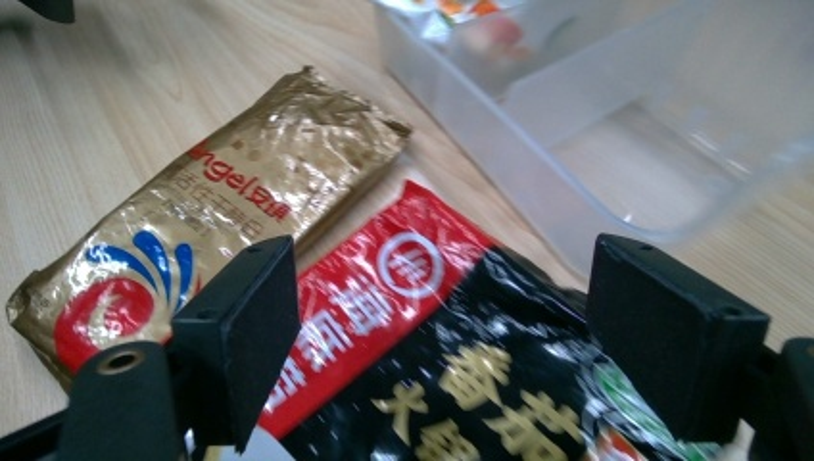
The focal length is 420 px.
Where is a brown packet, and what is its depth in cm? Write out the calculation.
Pixel: (269, 177)
Opposite edges: (41, 356), (370, 103)
Apparent size = √((370 − 41)² + (356 − 103)²) = 415 px
Real size ≈ 18.1 cm
Depth = focal length × real size ÷ apparent size = 420 × 18.1 ÷ 415 = 18.3 cm
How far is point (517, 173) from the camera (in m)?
0.19
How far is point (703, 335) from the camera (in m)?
0.07
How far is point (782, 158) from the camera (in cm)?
24.0
